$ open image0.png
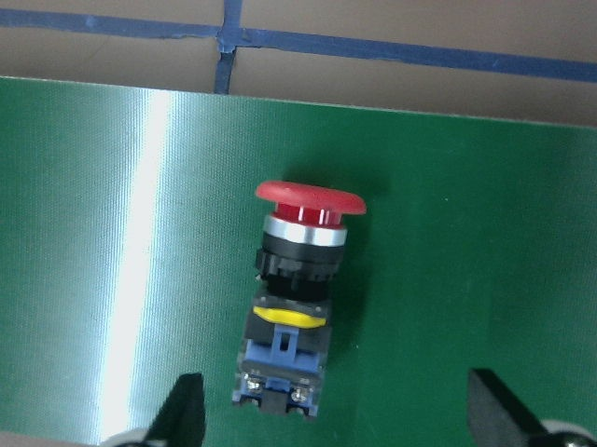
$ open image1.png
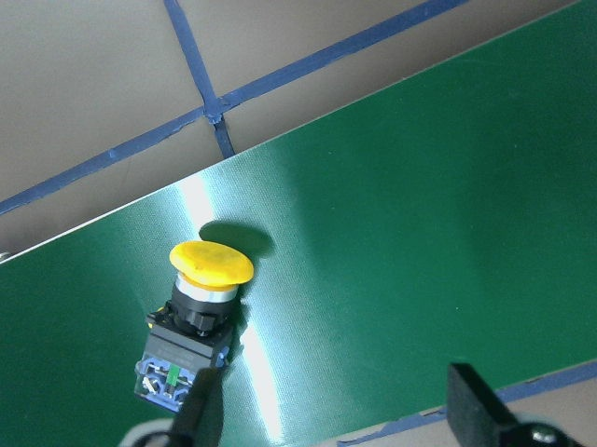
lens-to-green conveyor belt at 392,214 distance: 20 cm
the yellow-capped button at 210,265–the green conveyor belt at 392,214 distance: 9 cm
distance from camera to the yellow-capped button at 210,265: 20 cm
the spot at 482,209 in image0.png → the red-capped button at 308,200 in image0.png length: 7 cm
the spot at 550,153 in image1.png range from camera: 19 cm
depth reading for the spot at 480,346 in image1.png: 20 cm
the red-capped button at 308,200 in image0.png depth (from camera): 14 cm
